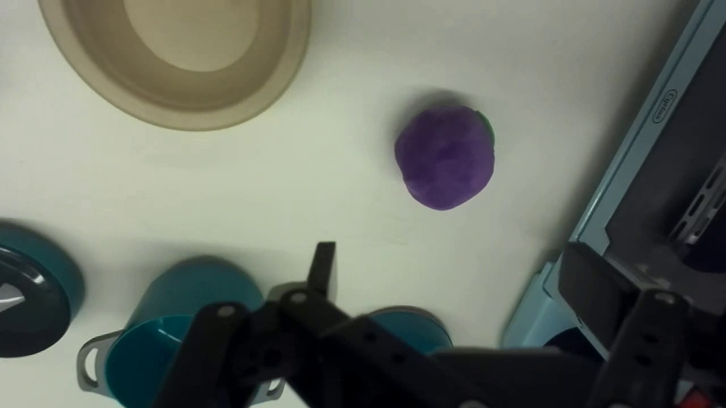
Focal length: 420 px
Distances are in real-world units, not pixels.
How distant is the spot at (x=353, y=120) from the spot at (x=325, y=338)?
25.7 centimetres
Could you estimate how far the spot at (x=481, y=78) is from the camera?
33.0 centimetres
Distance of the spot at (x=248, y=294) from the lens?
35.5 centimetres
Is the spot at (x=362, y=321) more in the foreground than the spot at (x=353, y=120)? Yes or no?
yes
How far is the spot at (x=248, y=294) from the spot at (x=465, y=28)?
27.6 centimetres
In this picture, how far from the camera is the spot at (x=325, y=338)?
9.3 centimetres
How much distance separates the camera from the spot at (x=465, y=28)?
31.2 centimetres
